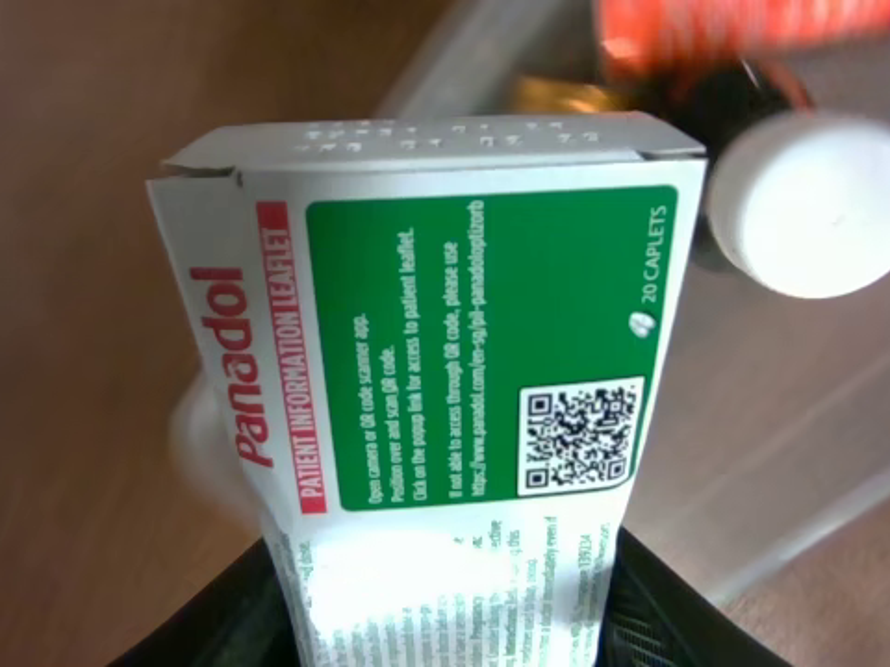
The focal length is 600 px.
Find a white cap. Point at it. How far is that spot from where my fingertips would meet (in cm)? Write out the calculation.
Where the fingertips would meet: pixel (447, 548), depth: about 9.5 cm
White cap: pixel (818, 204), depth: about 9.4 cm
Forward = object depth - fingertip depth = 9.4 - 9.5 = -0.1 cm
Right of the fingertips: about 5.8 cm
Down from the fingertips: about -5.4 cm
Straight-line distance = sqrt(forward^2 + right^2 + down^2) = sqrt((-0.1)^2 + 5.8^2 + (-5.4)^2) = 7.9 cm
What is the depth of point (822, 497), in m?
0.24
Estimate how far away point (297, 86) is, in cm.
21.6
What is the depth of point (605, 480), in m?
0.07
